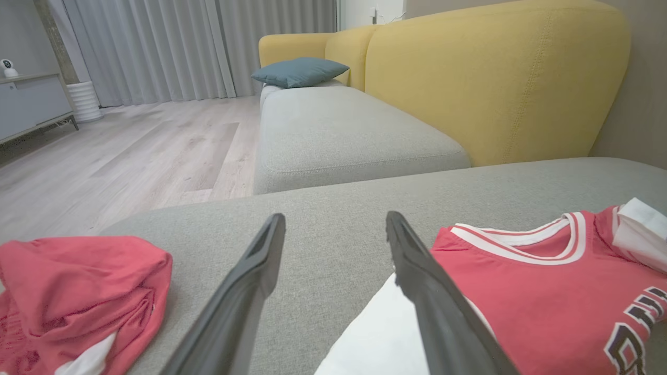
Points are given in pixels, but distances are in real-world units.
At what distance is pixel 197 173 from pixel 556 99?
1.47m

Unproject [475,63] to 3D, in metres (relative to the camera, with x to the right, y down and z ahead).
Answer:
(0.376, -0.331, 0.684)

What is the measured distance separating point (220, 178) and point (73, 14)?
3.26 meters

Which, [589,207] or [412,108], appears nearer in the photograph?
[589,207]

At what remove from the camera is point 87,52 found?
2869 mm

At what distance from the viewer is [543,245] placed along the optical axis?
0.25 meters

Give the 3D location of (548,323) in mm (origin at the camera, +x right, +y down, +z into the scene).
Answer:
(146, 92, 164)

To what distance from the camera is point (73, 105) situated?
2219 mm

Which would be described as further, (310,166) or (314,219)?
(310,166)

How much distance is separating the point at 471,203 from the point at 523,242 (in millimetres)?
102

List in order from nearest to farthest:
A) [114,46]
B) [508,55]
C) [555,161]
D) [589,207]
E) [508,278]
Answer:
[508,278]
[589,207]
[555,161]
[508,55]
[114,46]

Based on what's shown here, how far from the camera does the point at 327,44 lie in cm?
246.1

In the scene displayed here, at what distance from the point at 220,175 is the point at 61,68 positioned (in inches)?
95.93

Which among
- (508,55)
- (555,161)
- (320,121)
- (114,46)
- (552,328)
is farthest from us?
(114,46)

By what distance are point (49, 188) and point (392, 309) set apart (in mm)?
1851

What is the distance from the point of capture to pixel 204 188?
120.8cm

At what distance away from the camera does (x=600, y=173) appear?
0.44 meters

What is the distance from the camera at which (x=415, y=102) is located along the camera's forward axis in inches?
39.33

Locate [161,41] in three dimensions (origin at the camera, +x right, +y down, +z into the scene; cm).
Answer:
(-202.4, -172.5, 300.2)

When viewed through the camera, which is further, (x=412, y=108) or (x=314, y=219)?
(x=412, y=108)

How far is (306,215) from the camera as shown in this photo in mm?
351

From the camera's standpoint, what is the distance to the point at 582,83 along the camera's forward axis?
0.56m

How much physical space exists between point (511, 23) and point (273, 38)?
2.48m
